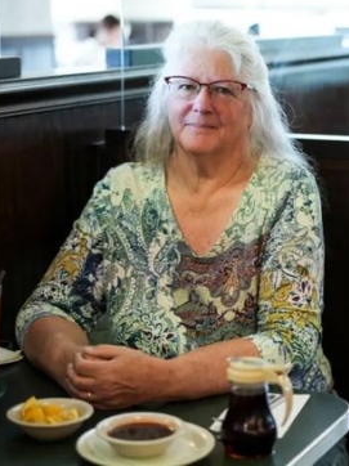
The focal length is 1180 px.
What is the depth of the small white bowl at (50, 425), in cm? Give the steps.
Opposite edges: (6, 414), (92, 414)
True size ≈ 12.6 cm
Size in pixels = 92 - 6 = 86 px
Depth = focal length * true size / size in pixels = 1180 * 12.6 / 86 = 172.9 cm
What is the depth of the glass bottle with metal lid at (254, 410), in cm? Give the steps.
Opposite edges: (257, 357), (257, 457)
True size ≈ 14.0 cm
Size in pixels = 457 - 357 = 100 px
Depth = focal length * true size / size in pixels = 1180 * 14.0 / 100 = 165.2 cm
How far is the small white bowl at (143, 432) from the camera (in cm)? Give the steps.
Opposite edges: (95, 428), (180, 428)
True size ≈ 11.9 cm
Size in pixels = 180 - 95 = 85 px
Depth = focal length * true size / size in pixels = 1180 * 11.9 / 85 = 165.2 cm
